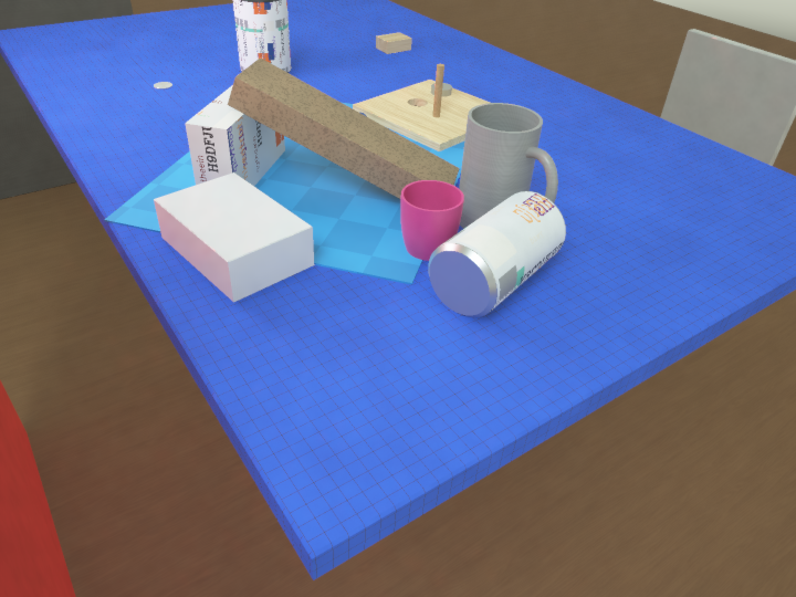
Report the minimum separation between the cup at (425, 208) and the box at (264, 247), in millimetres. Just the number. 81
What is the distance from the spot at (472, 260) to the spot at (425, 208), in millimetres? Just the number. 132
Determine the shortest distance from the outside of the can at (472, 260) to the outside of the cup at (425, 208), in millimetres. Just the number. 14
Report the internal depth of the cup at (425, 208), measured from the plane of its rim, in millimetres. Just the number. 52
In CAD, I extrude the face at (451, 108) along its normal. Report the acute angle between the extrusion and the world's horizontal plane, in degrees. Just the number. 90
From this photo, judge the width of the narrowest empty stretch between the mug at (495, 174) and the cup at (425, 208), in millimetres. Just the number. 26
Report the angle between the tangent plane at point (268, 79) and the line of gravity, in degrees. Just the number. 67
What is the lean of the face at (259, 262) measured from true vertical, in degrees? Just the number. 0
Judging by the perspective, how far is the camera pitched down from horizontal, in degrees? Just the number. 39
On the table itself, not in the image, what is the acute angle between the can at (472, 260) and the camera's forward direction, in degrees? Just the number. 37
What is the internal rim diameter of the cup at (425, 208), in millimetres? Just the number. 52
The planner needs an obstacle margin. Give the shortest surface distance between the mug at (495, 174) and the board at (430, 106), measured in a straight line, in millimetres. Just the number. 118
